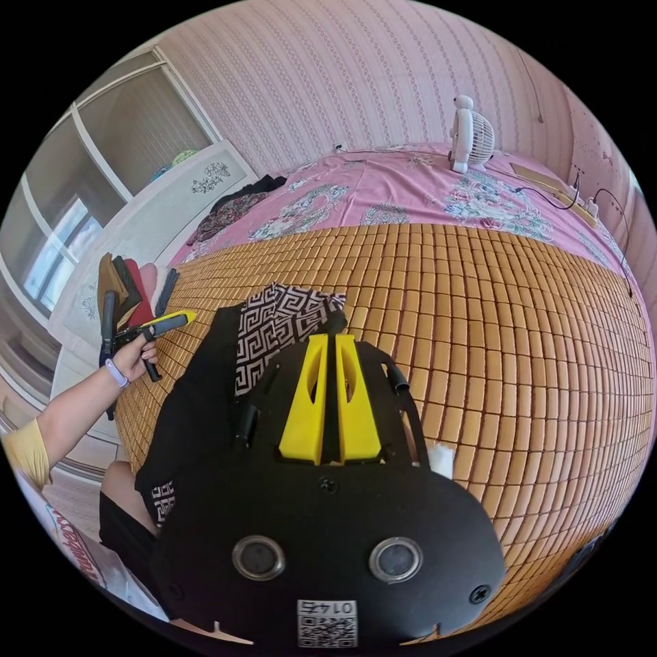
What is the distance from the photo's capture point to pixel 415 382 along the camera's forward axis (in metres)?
0.208

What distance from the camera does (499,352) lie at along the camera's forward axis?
18.4cm

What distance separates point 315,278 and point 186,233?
1245 mm

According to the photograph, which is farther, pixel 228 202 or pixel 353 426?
pixel 228 202

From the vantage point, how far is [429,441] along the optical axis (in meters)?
0.172

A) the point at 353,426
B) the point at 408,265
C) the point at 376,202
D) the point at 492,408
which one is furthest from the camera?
the point at 376,202

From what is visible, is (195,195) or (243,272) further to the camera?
(195,195)

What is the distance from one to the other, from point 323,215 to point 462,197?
39.9 centimetres

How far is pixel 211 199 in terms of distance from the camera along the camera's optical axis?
3.432 ft

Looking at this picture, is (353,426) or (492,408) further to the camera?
(492,408)

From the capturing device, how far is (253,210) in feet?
2.584

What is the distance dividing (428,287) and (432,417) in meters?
0.185

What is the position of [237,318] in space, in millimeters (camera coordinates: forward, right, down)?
(373, -186, -34)

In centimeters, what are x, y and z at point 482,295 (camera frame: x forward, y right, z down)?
(22.7, 23.0, -5.9)

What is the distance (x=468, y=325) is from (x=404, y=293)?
0.105 m

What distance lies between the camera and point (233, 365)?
31.3 centimetres

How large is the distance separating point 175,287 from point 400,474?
976mm

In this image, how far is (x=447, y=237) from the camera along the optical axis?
302mm

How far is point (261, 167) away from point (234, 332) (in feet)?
5.587

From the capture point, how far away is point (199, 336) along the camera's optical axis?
0.410 metres

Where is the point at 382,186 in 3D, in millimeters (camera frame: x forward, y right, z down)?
(492, 176, -472)

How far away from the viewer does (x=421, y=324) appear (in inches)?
9.49

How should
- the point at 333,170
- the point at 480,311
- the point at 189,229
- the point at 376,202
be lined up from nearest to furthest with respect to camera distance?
the point at 480,311, the point at 376,202, the point at 333,170, the point at 189,229
